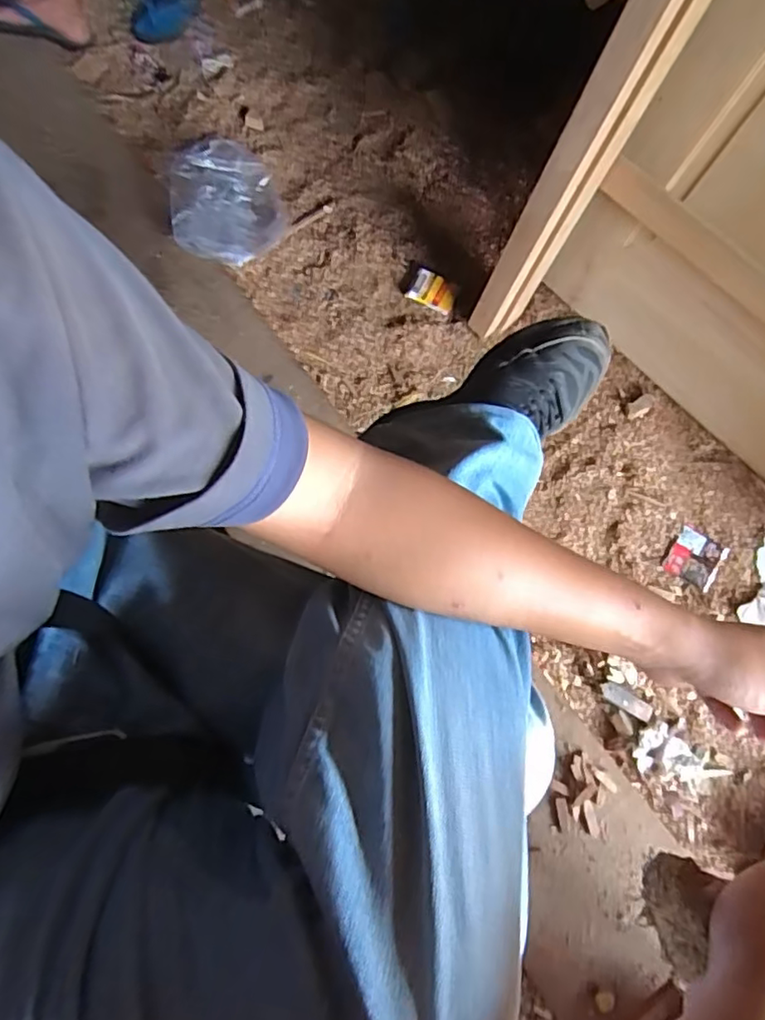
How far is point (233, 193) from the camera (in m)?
1.15
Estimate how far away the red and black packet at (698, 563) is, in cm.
105.2
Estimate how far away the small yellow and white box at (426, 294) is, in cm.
117.3
